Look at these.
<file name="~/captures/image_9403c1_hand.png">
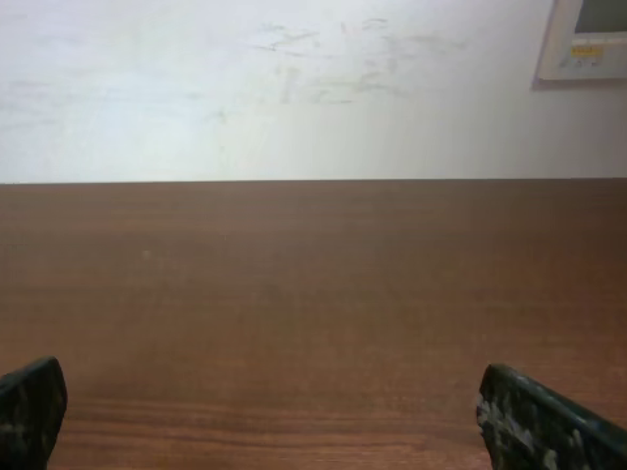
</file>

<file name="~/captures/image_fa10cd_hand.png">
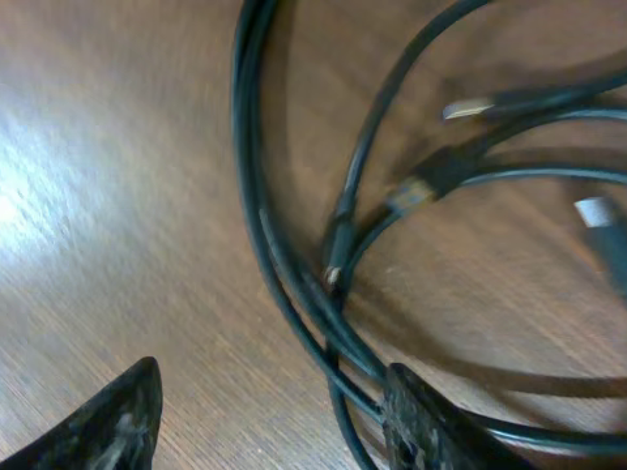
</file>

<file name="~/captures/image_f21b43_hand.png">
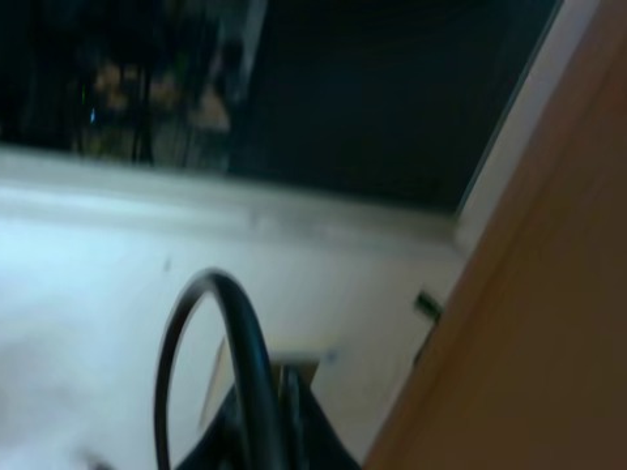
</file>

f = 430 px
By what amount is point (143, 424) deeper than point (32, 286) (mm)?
120 millimeters, approximately.
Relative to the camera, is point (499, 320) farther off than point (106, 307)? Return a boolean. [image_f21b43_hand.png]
True
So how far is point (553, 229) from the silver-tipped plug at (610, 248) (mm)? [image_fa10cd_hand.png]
approx 19 millimeters
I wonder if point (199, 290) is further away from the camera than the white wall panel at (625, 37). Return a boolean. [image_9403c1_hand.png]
False
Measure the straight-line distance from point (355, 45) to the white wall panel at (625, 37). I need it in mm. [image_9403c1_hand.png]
The distance is about 331 millimeters.
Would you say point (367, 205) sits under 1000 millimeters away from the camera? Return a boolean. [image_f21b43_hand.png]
True
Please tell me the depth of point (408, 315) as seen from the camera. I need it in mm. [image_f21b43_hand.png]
It's 494 millimeters away.
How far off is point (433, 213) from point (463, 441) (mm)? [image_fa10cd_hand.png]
114 millimeters
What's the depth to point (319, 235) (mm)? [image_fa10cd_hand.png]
174 millimeters, roughly.
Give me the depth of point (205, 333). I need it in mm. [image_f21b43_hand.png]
Around 402 millimeters.
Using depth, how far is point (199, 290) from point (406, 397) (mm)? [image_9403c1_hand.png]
Just about 206 millimeters.
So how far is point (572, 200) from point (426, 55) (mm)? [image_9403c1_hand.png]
Roughly 271 millimeters.
